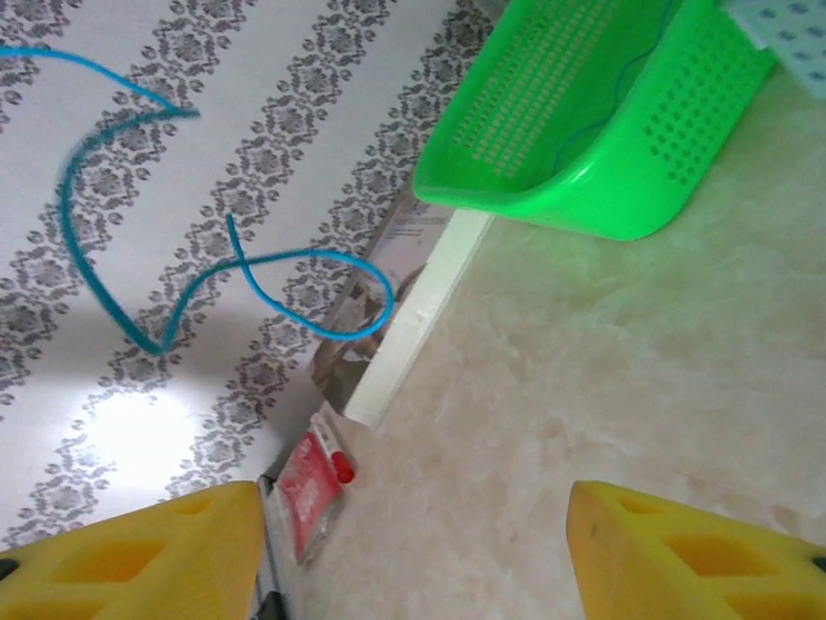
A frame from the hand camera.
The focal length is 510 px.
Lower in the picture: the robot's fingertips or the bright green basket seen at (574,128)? The robot's fingertips.
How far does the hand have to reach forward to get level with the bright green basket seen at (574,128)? 41.1 centimeters.
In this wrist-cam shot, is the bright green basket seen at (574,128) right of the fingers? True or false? True.
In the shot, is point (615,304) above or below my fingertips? Above.
